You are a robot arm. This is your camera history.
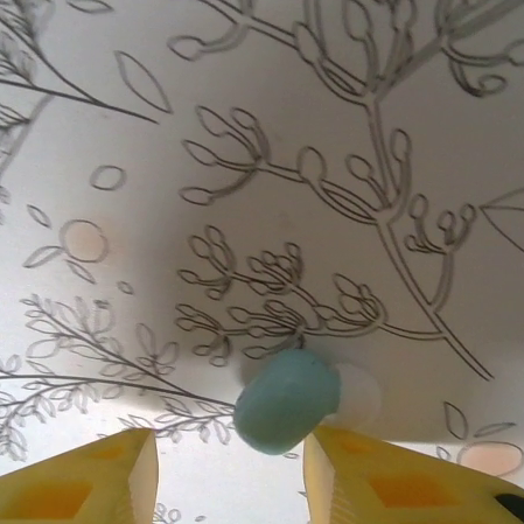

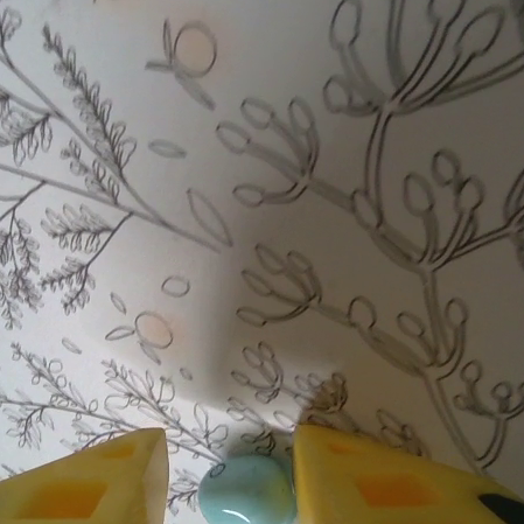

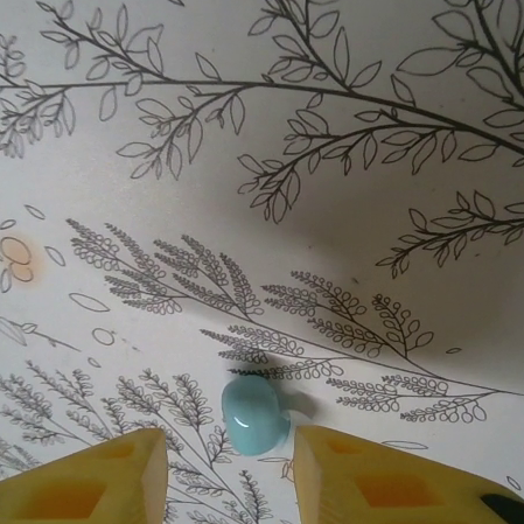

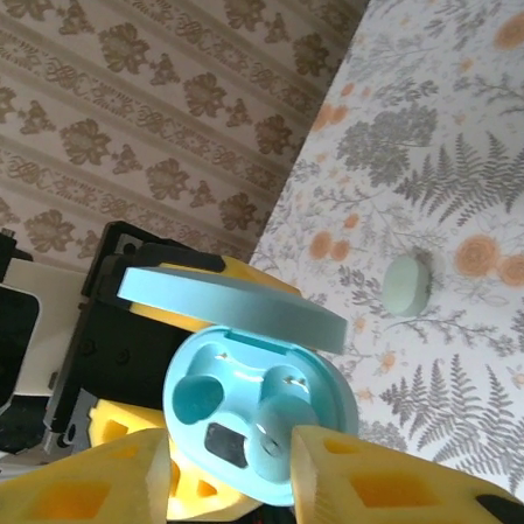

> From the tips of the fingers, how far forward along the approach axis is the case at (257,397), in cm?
2.2 centimeters in the pointing direction.
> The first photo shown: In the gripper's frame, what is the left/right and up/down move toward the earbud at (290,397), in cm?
Roughly 1.1 centimeters to the right and 1.5 centimeters up.
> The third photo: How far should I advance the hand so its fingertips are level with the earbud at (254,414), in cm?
Close to 1.6 centimeters.
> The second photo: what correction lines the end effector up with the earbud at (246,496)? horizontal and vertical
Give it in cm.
About 0.3 centimeters to the right and 0.9 centimeters down.
